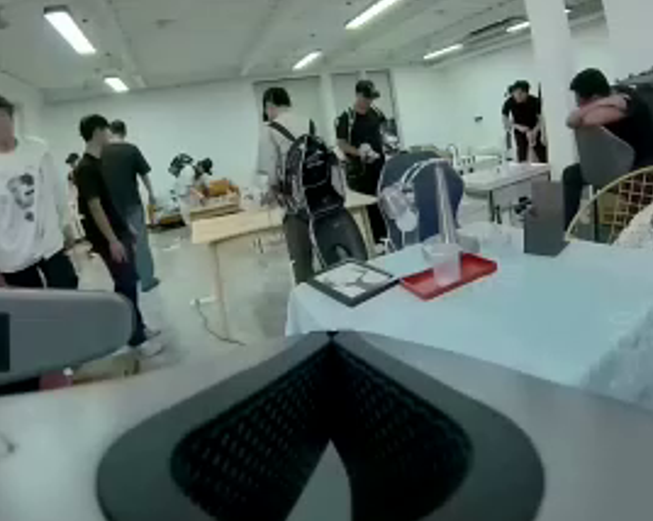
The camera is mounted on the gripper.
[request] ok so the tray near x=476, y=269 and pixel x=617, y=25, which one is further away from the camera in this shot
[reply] Pixel x=617, y=25
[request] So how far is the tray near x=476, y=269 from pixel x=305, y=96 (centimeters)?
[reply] 513.5 centimeters
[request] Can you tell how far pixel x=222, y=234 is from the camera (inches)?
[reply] 96.3 inches
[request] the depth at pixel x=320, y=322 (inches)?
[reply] 28.9 inches
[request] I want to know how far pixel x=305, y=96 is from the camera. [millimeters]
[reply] 5222 millimeters
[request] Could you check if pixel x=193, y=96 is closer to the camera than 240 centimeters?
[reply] No
